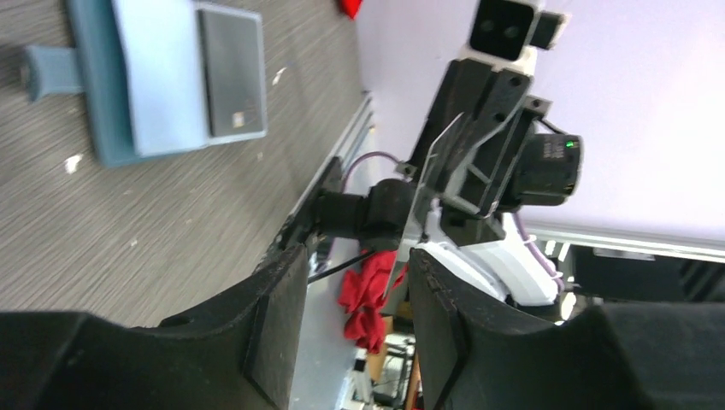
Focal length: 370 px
gap between jaw tips and the small white scrap at (71, 162)? Looks like 0.165 m.
